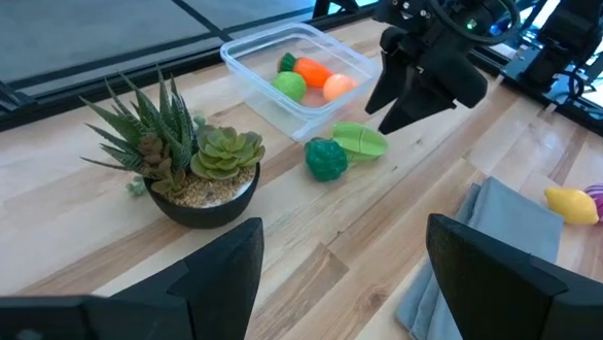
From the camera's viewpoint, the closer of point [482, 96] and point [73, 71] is point [482, 96].
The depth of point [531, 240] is 0.358 m.
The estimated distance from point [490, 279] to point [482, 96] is 0.270 m.
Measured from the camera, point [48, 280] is 0.277 m away.
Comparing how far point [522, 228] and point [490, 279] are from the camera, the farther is point [522, 228].
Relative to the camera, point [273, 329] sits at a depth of 0.279 m.
